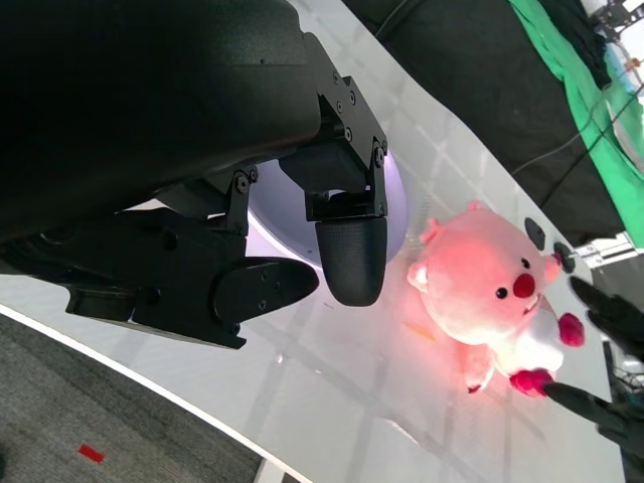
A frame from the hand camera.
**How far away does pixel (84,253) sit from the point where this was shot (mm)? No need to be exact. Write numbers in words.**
seventy-two millimetres

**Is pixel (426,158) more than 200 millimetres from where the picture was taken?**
yes

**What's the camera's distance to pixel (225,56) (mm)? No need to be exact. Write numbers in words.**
sixty-nine millimetres

